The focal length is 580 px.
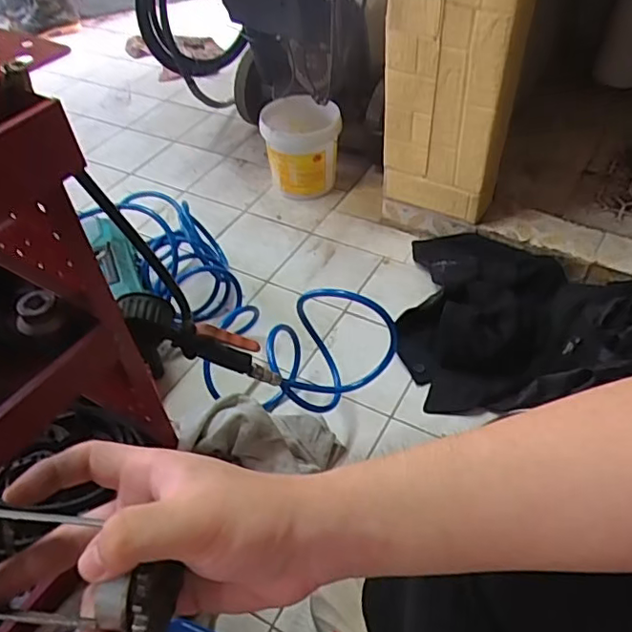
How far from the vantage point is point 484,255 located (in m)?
1.34

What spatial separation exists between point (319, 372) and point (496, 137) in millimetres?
657

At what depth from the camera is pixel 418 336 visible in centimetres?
113.6

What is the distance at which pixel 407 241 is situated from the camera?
1.45 meters

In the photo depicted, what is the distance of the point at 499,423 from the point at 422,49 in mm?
1020

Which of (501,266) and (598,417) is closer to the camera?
(598,417)

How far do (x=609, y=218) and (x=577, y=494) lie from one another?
132.9 cm

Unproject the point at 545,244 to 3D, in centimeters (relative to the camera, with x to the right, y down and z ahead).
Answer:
(52.6, -16.3, 132.5)

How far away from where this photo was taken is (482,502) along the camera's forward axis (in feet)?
0.96

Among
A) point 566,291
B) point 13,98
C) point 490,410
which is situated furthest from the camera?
point 566,291

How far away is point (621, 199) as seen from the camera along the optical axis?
1.47m

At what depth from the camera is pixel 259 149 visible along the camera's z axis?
1762 mm

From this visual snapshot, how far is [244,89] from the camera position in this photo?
1687 millimetres

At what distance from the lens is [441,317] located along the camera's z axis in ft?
3.62

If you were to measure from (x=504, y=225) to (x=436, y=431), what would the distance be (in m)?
0.56

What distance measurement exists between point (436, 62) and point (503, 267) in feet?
1.50

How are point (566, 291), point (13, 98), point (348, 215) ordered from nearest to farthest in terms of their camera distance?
1. point (13, 98)
2. point (566, 291)
3. point (348, 215)

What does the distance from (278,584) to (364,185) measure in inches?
57.26

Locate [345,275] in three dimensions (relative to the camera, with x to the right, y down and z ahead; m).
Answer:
(0.070, -0.098, 1.400)

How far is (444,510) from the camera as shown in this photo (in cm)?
29.3

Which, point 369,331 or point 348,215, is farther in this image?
point 348,215

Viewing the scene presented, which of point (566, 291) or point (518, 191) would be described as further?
point (518, 191)

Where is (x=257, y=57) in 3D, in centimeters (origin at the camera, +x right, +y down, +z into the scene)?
(-15.7, -69.2, 155.0)
